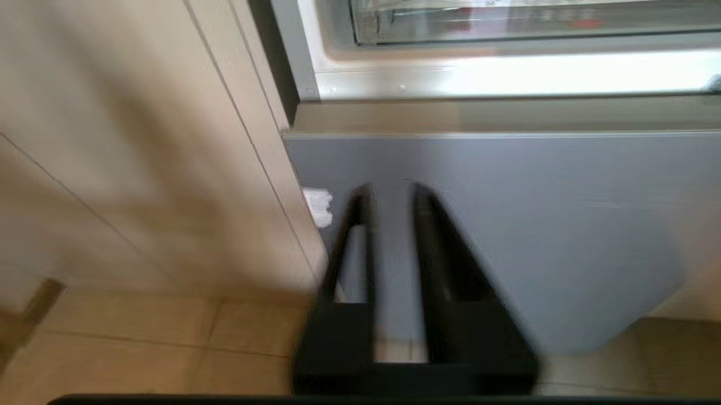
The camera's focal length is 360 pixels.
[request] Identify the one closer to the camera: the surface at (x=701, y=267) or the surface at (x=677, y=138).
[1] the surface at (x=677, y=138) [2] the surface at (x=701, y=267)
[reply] 1
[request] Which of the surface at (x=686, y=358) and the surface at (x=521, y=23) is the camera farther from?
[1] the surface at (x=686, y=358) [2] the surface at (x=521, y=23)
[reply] 1
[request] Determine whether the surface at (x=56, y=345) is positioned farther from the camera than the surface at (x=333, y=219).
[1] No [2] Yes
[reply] 2
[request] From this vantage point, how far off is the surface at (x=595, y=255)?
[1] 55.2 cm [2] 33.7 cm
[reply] 1
